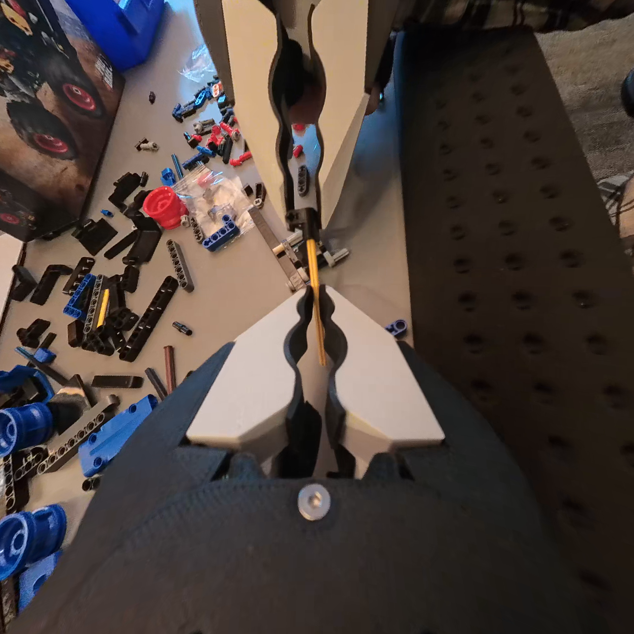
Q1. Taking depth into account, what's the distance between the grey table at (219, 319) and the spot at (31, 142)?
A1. Somewhere around 0.252 m.

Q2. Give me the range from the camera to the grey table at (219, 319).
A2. I'd say 0.194 m.

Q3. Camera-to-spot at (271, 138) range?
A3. Its depth is about 0.134 m.

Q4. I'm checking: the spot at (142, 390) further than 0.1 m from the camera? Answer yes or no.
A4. yes

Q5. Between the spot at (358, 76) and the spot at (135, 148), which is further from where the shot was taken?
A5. The spot at (135, 148) is farther.

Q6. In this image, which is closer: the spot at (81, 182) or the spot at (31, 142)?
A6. That would be the spot at (31, 142).

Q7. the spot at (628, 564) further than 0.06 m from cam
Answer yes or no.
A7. yes

